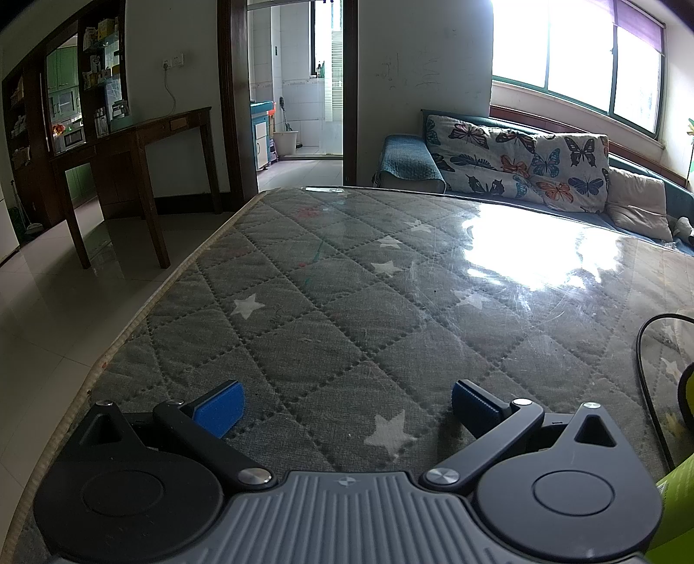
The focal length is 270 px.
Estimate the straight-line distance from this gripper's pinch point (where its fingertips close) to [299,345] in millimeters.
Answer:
42

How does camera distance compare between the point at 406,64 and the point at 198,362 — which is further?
the point at 406,64

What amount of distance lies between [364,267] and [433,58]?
3.977ft

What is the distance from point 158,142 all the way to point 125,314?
855 millimetres

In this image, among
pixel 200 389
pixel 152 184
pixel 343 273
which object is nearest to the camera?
pixel 200 389

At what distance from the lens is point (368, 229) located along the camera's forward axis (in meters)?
0.280

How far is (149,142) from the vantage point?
70.5 cm

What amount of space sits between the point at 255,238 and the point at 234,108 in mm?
1083

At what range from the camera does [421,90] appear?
0.997 m

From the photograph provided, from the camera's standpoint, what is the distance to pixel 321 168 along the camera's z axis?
1.777 m

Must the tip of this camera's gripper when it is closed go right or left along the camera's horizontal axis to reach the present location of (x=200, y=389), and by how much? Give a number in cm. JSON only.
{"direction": "left", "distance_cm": 7.7}

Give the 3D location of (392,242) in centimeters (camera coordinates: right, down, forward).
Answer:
(5.5, -2.8, 26.0)

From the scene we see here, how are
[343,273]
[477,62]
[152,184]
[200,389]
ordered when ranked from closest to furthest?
[200,389]
[343,273]
[477,62]
[152,184]

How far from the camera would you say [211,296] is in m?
0.200

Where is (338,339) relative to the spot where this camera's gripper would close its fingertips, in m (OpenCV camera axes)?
(0.003, 0.008, 0.039)

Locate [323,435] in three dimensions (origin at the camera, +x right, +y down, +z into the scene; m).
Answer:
(-0.005, 0.081, 0.119)

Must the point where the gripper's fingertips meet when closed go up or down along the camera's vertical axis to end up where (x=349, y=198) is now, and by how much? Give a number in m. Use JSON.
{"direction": "up", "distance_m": 0.129}

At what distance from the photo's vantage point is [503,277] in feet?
0.711

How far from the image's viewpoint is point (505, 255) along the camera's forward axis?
0.245 meters

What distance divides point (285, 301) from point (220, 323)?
0.050 m

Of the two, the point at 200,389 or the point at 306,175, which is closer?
the point at 200,389

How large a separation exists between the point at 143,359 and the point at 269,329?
3.68 inches

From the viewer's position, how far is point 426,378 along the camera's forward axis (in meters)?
0.145

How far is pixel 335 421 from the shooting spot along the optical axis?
12.6 centimetres

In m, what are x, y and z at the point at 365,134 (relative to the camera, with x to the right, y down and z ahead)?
(0.142, -0.630, 1.167)

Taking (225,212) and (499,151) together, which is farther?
(225,212)

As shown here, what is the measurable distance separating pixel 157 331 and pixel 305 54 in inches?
90.76
